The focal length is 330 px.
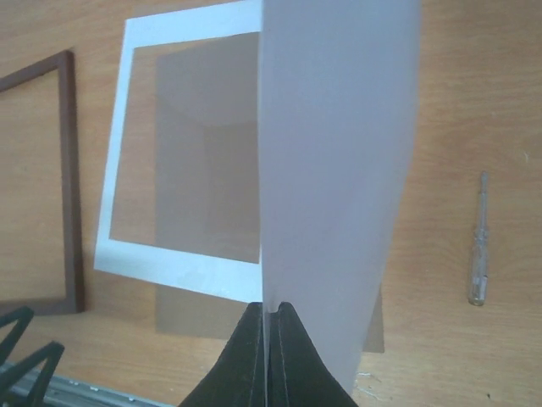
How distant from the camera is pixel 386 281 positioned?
36.3 cm

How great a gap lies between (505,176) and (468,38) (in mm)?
154

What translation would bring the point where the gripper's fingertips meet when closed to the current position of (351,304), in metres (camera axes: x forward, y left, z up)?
(0.247, -0.084, -0.073)

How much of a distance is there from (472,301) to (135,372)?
0.445m

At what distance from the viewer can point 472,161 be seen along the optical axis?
0.343 metres

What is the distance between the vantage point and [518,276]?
320mm

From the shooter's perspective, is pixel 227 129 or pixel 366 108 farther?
pixel 227 129

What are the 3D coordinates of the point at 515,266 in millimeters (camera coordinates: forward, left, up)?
(321, -241, -64)

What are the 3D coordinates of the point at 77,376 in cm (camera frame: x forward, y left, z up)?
(51.4, 29.8, -27.3)

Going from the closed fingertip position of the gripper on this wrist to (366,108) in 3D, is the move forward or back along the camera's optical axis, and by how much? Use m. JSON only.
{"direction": "forward", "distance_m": 0.252}

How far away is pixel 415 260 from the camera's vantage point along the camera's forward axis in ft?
1.162

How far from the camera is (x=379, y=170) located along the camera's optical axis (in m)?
0.355

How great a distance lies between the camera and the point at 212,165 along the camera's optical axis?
1.488ft

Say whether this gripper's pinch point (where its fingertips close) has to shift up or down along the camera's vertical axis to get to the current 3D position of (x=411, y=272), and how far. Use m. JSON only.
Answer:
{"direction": "down", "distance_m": 0.043}

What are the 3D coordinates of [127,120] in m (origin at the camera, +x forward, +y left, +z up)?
(0.518, 0.221, 0.125)

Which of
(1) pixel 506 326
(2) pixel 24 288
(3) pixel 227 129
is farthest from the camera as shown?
(2) pixel 24 288

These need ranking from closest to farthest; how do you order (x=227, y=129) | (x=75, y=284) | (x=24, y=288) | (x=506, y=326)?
(x=506, y=326)
(x=227, y=129)
(x=75, y=284)
(x=24, y=288)

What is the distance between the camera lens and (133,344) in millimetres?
480

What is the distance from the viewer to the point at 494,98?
0.341 m

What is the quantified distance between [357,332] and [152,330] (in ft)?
0.940

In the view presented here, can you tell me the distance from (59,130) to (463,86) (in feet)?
2.004

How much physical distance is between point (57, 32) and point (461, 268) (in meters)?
0.741

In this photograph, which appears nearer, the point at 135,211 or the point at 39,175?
the point at 135,211

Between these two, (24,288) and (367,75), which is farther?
(24,288)

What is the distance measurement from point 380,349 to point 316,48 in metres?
0.324

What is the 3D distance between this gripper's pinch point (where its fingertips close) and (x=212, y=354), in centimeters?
38.2

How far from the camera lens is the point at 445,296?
13.44 inches
